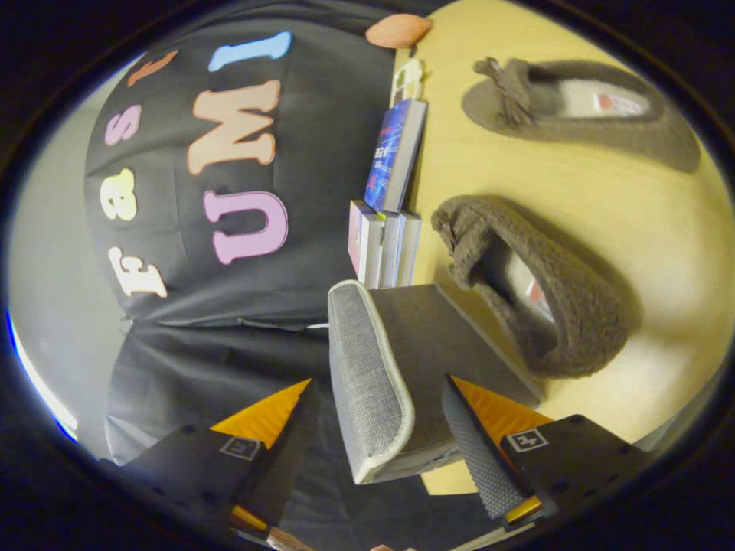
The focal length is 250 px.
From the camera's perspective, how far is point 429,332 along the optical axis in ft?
0.88

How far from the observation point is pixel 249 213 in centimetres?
81.1

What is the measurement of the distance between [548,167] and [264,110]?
0.83 metres

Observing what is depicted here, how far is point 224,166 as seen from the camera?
68.3 centimetres

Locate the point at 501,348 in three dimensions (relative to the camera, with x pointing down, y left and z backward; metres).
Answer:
(0.094, -0.150, -0.243)

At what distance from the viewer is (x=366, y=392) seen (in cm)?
17.9

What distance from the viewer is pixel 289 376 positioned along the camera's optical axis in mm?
823

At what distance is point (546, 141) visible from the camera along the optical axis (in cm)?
15.6

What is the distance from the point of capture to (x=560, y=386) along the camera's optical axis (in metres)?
0.16

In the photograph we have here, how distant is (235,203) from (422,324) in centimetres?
81.2

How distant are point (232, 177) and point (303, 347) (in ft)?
2.59

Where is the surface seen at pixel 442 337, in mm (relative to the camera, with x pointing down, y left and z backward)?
(78, -83, -261)

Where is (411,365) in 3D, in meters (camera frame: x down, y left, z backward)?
(0.096, -0.040, -0.217)

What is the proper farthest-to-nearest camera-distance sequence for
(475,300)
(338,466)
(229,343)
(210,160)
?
(229,343)
(210,160)
(338,466)
(475,300)

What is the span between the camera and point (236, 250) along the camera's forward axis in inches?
34.59

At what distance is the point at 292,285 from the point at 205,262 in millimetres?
392

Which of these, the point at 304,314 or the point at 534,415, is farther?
the point at 304,314

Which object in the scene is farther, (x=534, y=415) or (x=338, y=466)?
(x=338, y=466)

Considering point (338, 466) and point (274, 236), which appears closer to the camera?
point (338, 466)

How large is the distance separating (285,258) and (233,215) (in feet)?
0.92

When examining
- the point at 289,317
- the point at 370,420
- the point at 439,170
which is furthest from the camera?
the point at 289,317

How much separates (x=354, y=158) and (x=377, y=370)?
0.80 metres

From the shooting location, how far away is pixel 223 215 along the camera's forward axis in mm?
787
